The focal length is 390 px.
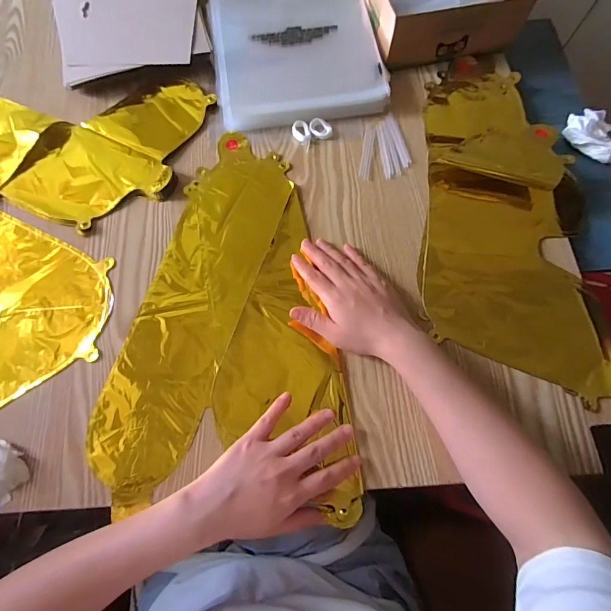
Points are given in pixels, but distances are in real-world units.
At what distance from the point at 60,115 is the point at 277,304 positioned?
1.355ft

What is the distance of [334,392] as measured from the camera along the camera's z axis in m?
0.398

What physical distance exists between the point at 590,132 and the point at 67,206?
0.657 meters

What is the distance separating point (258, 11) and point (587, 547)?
690mm

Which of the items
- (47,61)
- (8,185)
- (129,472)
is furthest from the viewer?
(47,61)

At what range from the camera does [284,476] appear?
13.38 inches

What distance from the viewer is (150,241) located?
44.9cm

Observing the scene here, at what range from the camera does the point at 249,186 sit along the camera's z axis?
1.556 ft

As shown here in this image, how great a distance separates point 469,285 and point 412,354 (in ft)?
0.415

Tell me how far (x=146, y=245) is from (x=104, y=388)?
0.170 meters

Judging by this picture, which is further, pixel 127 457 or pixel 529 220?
pixel 529 220

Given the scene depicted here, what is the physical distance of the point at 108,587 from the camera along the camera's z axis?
29.3 centimetres

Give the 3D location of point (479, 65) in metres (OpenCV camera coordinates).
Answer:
(0.235, -0.327, 0.544)

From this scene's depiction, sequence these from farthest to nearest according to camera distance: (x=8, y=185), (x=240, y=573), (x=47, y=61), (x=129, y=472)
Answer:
(x=47, y=61), (x=8, y=185), (x=240, y=573), (x=129, y=472)

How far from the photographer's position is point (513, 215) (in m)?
0.471

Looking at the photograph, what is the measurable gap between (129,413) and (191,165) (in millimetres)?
308

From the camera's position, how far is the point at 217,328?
1.358 feet

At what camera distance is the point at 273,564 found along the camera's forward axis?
0.416m

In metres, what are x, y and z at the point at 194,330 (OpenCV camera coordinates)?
(-0.122, 0.028, 0.414)

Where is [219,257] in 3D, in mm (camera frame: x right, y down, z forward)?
(-101, -56, 443)

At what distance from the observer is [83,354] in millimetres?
402

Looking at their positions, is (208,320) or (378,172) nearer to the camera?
(208,320)

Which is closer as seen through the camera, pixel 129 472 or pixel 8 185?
pixel 129 472
